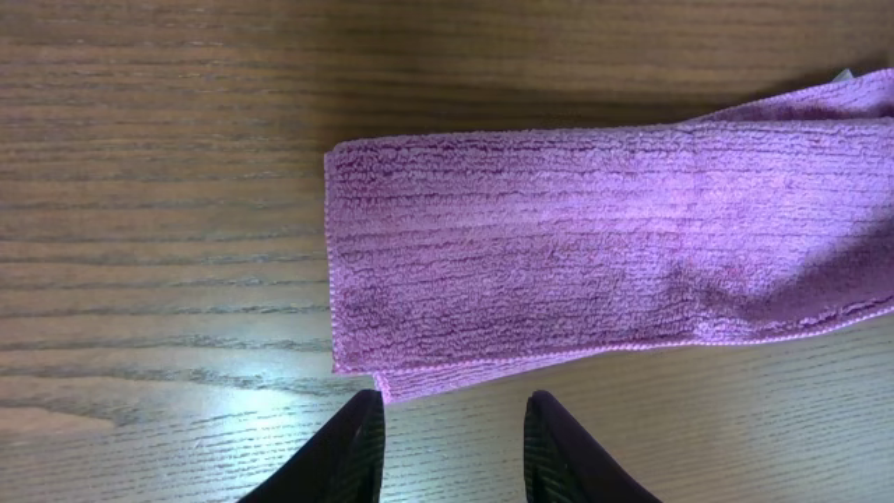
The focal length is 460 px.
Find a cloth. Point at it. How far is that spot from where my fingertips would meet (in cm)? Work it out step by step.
Where the fingertips would meet: pixel (445, 412), depth ≈ 9.5 cm
Cloth: pixel (538, 249), depth ≈ 19.1 cm
Forward = object depth - fingertip depth = 19.1 - 9.5 = 9.6 cm
Right of the fingertips ≈ 3.8 cm
Down from the fingertips ≈ -3.5 cm
Total distance = √(forward² + right² + down²) = √(9.6² + 3.8² + (-3.5)²) = 10.9 cm
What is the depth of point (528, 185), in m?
0.179
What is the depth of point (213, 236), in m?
0.175
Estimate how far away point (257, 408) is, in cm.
18.8
